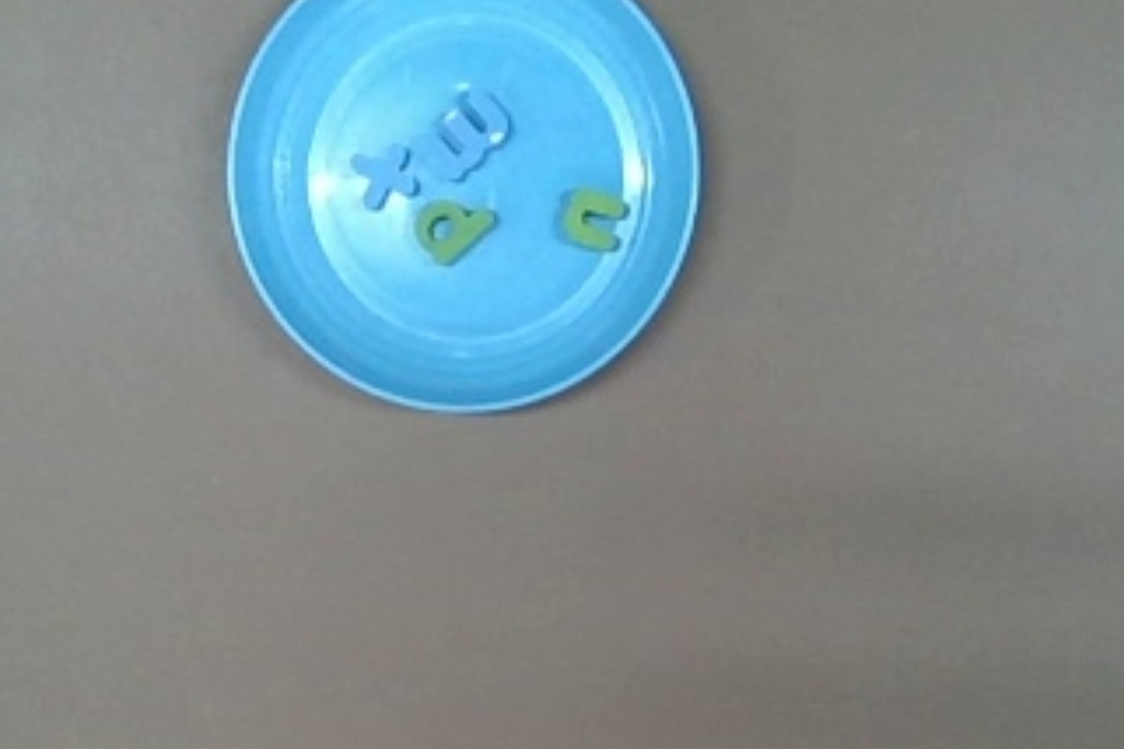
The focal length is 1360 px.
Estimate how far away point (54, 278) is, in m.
0.609
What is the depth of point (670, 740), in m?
0.636
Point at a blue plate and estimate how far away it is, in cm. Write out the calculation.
Pixel: (463, 162)
Endpoints: (229, 171), (698, 171)
Span in the image = 698 - 229 = 469 px
True span: about 19.9 cm
Distance = focal length * true span / span in the image = 1360 * 19.9 / 469 = 57.7 cm
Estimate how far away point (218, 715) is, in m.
0.640
